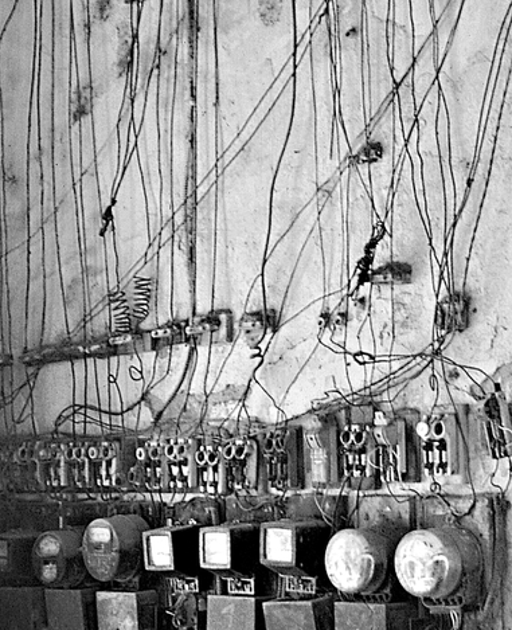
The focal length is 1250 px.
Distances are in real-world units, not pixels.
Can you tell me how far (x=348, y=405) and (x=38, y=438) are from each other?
113 centimetres

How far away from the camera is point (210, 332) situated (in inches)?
137

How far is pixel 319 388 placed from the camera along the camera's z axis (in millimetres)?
3255

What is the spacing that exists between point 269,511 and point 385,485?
13.9 inches

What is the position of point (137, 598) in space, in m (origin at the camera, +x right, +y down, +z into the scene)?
(-0.32, 0.78, 3.41)

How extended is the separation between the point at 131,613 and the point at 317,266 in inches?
42.5

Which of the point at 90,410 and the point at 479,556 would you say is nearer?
the point at 479,556

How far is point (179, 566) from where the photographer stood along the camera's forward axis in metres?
3.27

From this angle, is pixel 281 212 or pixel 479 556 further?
pixel 281 212

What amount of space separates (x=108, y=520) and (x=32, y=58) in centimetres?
152

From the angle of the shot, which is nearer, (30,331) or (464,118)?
(464,118)

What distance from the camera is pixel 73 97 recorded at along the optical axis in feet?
12.8

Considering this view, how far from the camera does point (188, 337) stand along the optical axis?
3.53 meters

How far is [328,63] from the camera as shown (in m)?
3.33

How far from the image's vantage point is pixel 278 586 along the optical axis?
10.5ft

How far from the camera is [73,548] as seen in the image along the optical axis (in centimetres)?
359

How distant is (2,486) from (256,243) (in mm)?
1163

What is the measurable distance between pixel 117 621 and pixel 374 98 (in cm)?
158

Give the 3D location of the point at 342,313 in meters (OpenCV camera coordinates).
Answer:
(0.22, 0.00, 3.23)

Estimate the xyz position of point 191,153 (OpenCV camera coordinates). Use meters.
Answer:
(-0.18, -0.46, 3.61)

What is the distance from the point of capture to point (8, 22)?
4.09 meters
